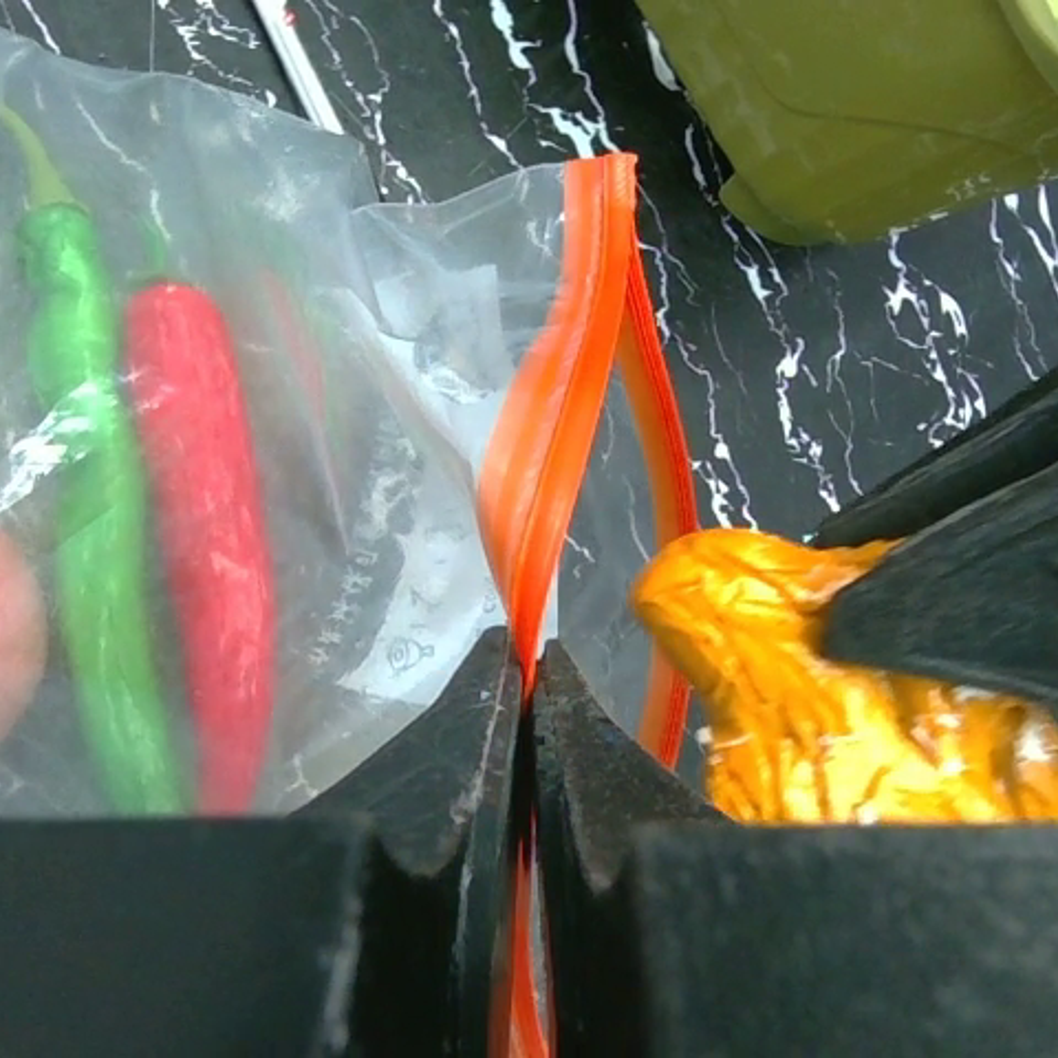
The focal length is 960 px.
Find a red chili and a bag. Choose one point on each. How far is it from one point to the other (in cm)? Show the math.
Red chili: at (181, 369), depth ≈ 27.6 cm
Bag: at (162, 430), depth ≈ 26.9 cm
Gap in the image plane ≈ 1.9 cm
Depth gap = 27.6 − 26.9 = 0.7 cm
Straight-line distance = √(gap in the image plane² + depth gap²) = √(1.9² + 0.7²) = 2.0 cm
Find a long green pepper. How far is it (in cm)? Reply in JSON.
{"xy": [65, 274], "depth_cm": 27.7}
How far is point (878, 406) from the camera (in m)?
0.449
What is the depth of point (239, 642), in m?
0.267
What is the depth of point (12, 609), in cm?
24.7
